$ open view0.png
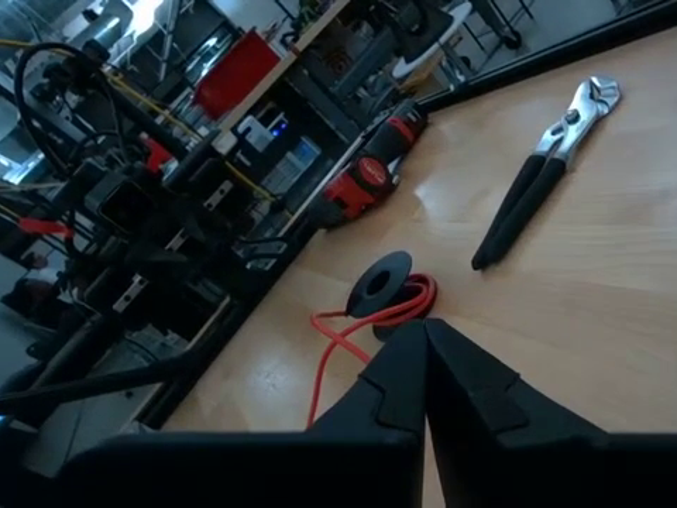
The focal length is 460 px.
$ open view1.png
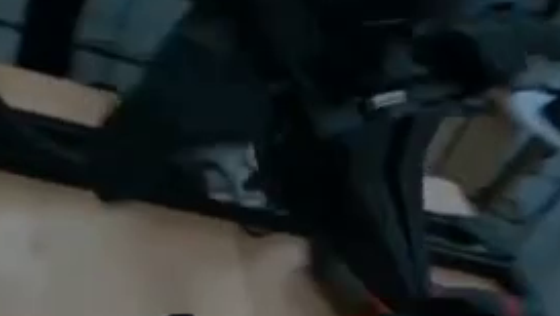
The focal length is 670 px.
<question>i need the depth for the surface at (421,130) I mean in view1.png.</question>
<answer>Approximately 0.255 m.</answer>
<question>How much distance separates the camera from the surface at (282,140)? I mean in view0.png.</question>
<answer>Approximately 2.989 m.</answer>
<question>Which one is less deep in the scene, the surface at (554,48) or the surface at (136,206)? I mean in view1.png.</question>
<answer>The surface at (136,206).</answer>
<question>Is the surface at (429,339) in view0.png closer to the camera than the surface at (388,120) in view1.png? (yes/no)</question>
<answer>Yes.</answer>
